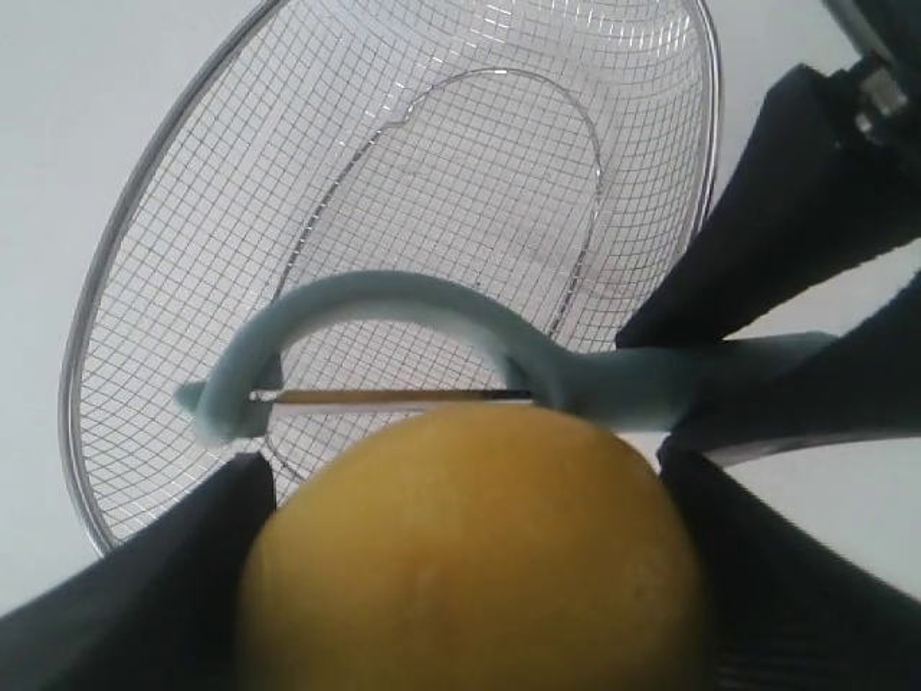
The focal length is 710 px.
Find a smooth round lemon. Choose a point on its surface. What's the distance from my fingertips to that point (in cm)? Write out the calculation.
Where the fingertips would meet: at (468, 502), depth ≈ 12.0 cm
Smooth round lemon: at (484, 547), depth ≈ 8.0 cm
Forward = object depth - fingertip depth = 8.0 - 12.0 = -4.0 cm
Right of the fingertips ≈ 0.1 cm
Down from the fingertips ≈ -0.6 cm
Distance = √(forward² + right² + down²) = √((-4.0)² + 0.1² + (-0.6)²) = 4.0 cm
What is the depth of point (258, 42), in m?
0.30
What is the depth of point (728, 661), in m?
0.09
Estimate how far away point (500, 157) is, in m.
0.33
